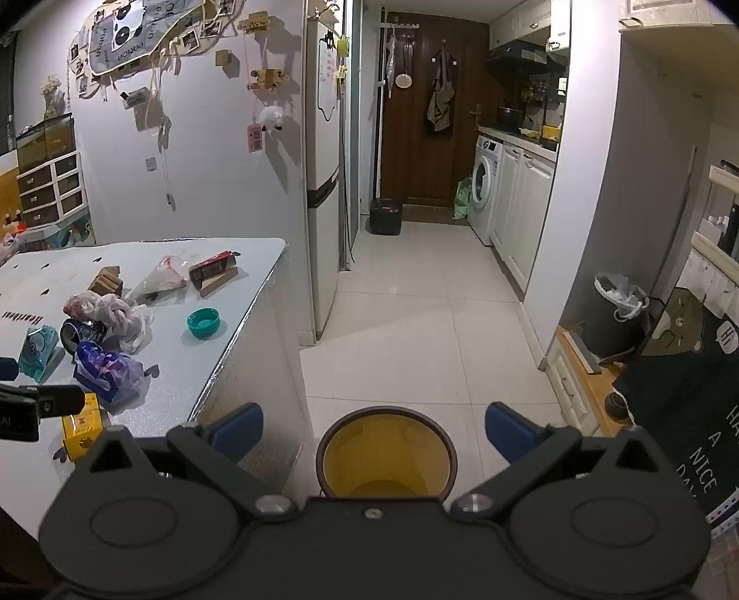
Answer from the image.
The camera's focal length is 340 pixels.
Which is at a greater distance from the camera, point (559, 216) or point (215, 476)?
point (559, 216)
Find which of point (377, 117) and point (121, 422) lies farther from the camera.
point (377, 117)
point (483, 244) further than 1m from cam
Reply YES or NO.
YES
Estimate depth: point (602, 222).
approximately 1.06m
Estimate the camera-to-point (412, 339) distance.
approximately 1.65m
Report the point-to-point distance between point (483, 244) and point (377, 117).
approximately 1.43m
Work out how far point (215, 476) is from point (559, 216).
approximately 1.63m
